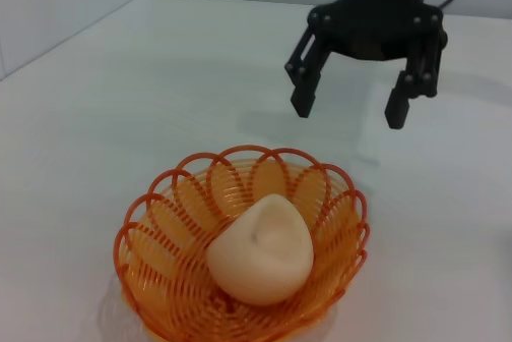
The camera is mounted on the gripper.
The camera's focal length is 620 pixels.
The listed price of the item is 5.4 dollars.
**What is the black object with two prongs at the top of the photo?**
A robotic gripper

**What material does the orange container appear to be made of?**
It appears to be made of plastic.

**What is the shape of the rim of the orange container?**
Roughly round, with scalloped loops

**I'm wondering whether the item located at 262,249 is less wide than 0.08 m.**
yep

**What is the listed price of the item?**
The listed price of the item is 5.4 dollars.

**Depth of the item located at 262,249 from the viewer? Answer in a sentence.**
By my estimate, the item located at 262,249 is 0.34 m from the camera.

